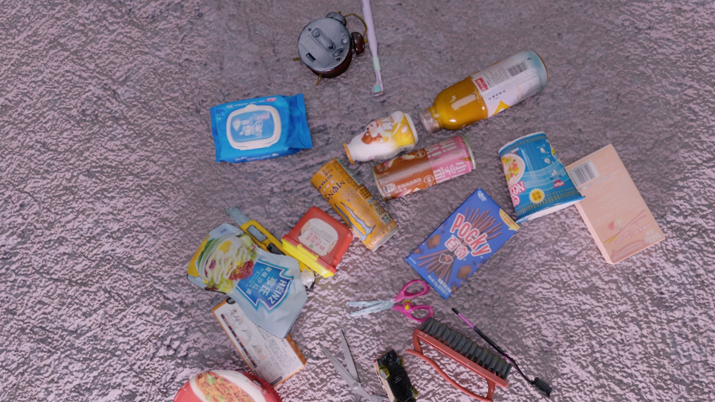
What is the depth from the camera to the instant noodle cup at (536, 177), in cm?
73.6
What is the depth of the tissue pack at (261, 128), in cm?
79.6
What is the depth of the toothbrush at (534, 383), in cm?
76.3
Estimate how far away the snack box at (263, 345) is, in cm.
79.4
